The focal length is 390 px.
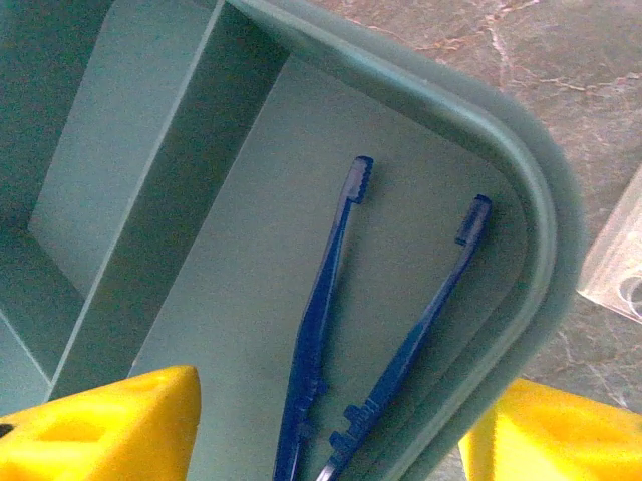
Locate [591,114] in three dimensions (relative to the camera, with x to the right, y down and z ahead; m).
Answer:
(0.106, -0.049, 0.154)

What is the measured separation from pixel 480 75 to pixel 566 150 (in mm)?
49

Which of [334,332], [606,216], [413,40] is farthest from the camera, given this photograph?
[413,40]

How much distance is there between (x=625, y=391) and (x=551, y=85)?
0.12m

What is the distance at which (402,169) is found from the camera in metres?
0.09

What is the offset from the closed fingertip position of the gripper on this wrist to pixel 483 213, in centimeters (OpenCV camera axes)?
(3.2, -4.0, -1.2)

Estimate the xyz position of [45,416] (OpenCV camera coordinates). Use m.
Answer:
(-0.048, 0.031, 0.067)

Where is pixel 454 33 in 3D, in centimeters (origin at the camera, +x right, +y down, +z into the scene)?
(5.9, -9.3, 17.7)

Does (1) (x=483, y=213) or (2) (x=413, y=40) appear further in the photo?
(2) (x=413, y=40)

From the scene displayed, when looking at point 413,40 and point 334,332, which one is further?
point 413,40

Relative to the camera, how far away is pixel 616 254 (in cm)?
13.6

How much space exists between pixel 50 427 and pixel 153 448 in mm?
17

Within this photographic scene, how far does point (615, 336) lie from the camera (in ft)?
0.50

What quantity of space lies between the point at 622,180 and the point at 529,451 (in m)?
0.13

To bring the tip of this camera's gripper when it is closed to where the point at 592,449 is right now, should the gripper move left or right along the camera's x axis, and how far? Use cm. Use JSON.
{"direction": "right", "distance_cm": 4.0}

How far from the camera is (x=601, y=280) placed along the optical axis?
14.1 cm

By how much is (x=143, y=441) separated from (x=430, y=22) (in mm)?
195

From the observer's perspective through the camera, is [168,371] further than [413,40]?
No

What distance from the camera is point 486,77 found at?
171 mm

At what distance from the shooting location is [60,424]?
2.65 inches

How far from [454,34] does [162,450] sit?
0.19m

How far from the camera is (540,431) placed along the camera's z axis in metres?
0.06

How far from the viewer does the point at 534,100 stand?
163 millimetres

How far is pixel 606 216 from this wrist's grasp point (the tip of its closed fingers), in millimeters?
131

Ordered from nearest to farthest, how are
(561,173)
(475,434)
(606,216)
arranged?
1. (561,173)
2. (475,434)
3. (606,216)

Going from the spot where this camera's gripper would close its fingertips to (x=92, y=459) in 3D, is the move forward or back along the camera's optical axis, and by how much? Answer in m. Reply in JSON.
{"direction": "back", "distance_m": 0.038}

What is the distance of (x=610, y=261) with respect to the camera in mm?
138
